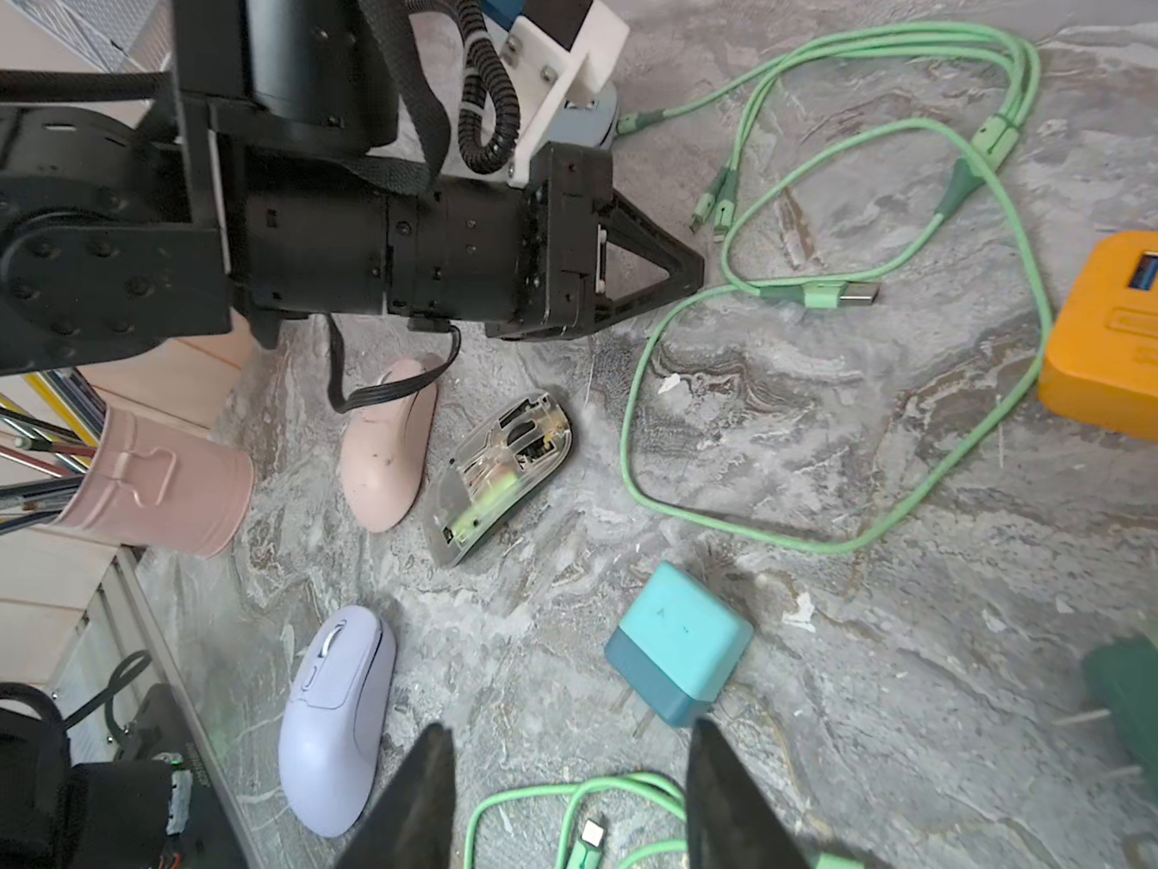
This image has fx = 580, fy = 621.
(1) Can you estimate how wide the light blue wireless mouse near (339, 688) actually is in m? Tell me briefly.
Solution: roughly 0.053 m
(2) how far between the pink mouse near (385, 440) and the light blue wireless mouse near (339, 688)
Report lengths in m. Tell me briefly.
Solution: That's roughly 0.134 m.
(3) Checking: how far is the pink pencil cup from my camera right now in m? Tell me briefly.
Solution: Roughly 0.451 m.
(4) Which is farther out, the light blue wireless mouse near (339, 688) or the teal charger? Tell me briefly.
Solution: the light blue wireless mouse
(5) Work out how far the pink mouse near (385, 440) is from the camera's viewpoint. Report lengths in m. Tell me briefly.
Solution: Roughly 0.365 m.
